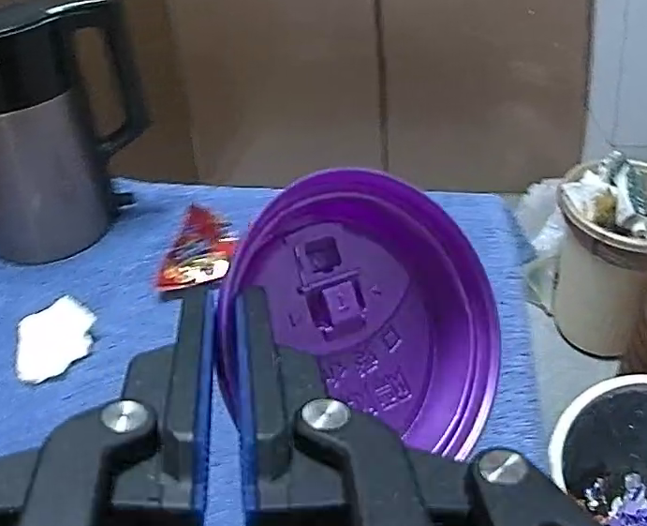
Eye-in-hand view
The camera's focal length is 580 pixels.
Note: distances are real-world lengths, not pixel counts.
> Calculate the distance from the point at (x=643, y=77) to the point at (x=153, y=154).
~960 millimeters
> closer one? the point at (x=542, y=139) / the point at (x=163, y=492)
the point at (x=163, y=492)
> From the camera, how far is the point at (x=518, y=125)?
~1161 millimeters
